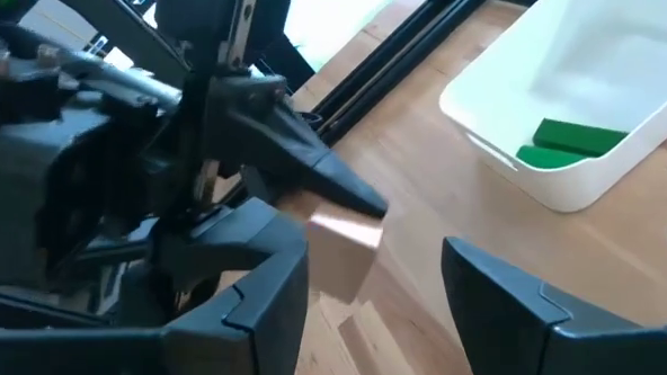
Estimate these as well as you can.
Query: Tell me the distance from the camera to the green block at pixel <569, 143>. Report lengths in centimetres.
Result: The green block at pixel <569, 143> sits about 30.2 cm away.
Query: Depth estimate for the spot at <655, 154>, please. Report lengths in centimetres.
Result: The spot at <655, 154> sits about 27.8 cm away.
Query: Compare the depth of the spot at <142, 175> and the spot at <405, 114>; which is closer to the camera?
Result: The spot at <142, 175>, it seems.
Query: What's the depth of the spot at <236, 61> in this frame? Report lengths in centimetres.
Result: 15.9 cm, roughly.
Query: Between the spot at <441, 311> and the spot at <571, 187>, which is nearer the lens?
Result: Closer: the spot at <571, 187>
